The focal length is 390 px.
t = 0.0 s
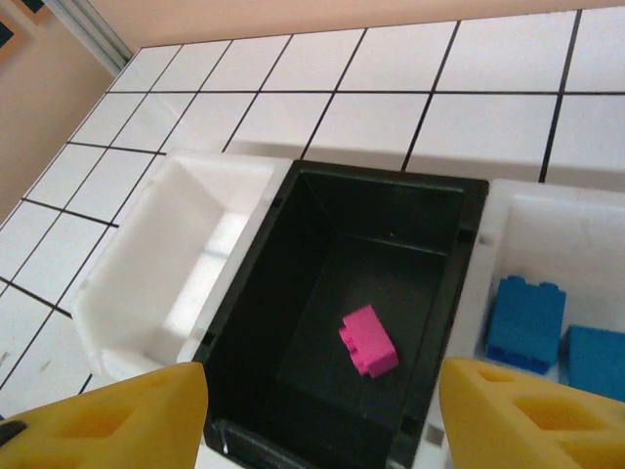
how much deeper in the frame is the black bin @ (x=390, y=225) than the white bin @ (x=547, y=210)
77 mm

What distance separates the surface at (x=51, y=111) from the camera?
596 mm

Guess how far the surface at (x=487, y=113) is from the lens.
311 mm

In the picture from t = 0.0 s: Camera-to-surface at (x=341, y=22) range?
444 mm

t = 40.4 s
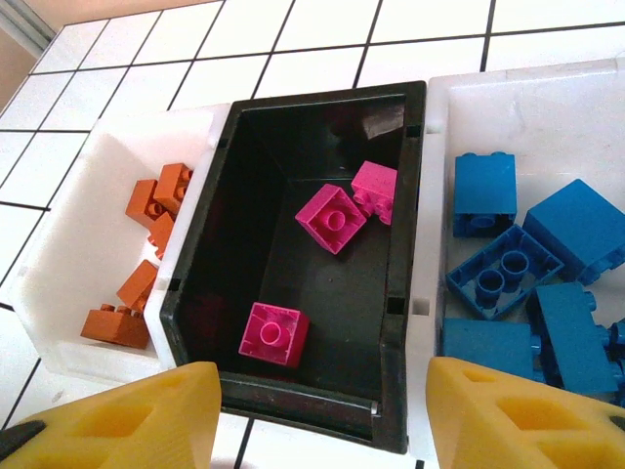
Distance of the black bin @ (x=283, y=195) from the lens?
290 mm

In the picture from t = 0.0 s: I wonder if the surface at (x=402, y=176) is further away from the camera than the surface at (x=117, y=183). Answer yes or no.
no

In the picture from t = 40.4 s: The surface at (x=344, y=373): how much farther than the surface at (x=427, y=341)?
77 mm

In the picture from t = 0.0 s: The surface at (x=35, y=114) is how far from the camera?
580 mm

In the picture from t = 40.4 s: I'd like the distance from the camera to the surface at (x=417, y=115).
194 mm

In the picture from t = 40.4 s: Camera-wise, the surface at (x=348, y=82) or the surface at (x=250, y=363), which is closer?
the surface at (x=250, y=363)

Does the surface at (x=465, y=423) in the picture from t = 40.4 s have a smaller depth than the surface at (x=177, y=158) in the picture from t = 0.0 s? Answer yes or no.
yes

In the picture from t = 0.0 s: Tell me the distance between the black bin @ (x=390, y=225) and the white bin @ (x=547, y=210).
97 mm

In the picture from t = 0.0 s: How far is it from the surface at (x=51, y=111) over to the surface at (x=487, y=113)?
627 mm

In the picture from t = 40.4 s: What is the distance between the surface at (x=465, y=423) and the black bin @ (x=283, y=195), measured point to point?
235 mm

